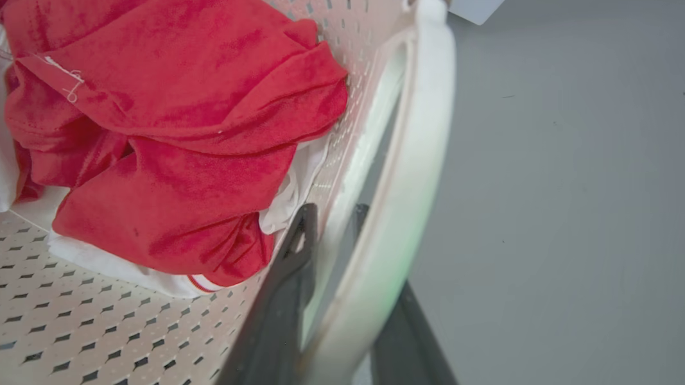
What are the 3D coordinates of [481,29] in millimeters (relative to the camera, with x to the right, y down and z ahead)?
(201, -236, 463)

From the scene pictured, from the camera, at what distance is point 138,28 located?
181 millimetres

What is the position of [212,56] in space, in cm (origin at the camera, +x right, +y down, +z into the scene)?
(-8.1, -8.4, 19.2)

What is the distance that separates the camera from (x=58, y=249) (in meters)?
0.18

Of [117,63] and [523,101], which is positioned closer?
[117,63]

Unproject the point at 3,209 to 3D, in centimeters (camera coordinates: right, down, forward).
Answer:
(-22.7, 1.1, 19.3)

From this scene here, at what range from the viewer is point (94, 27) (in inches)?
7.11

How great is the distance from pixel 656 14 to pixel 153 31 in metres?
0.69

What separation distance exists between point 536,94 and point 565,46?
8.8 cm

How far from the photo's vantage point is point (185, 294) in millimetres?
195

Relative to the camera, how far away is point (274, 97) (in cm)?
18.9

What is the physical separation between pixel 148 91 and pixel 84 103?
0.113 feet

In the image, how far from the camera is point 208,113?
0.596 ft

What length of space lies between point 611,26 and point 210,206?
61.8cm

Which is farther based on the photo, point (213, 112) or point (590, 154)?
point (590, 154)

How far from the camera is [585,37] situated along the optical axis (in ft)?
1.54

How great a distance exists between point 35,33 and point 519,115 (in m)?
0.52

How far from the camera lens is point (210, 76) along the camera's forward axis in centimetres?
18.8

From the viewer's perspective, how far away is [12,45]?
6.55 inches

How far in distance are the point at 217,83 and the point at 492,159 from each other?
385mm
